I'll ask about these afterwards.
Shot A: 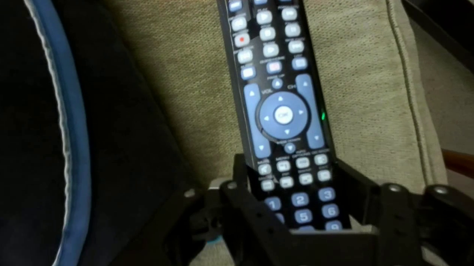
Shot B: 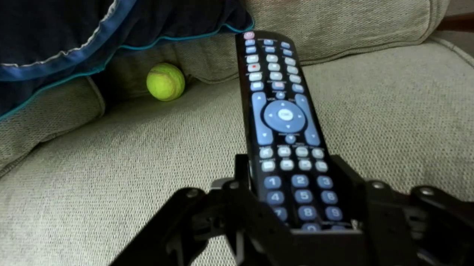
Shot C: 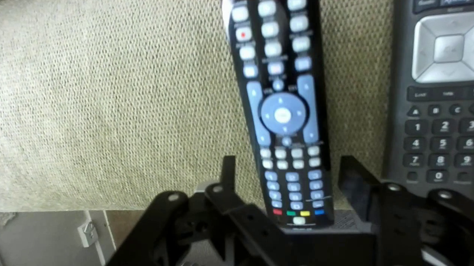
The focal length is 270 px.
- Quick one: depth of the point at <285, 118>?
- 152 mm
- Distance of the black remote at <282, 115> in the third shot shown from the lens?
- 151 mm
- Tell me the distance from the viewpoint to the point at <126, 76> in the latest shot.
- 216 mm
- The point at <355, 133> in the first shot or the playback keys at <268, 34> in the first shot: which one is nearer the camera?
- the playback keys at <268, 34> in the first shot
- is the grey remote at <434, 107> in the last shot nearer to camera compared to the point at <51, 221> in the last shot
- yep
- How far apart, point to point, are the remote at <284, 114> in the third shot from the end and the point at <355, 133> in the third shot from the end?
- 166 mm
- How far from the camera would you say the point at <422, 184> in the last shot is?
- 160 mm
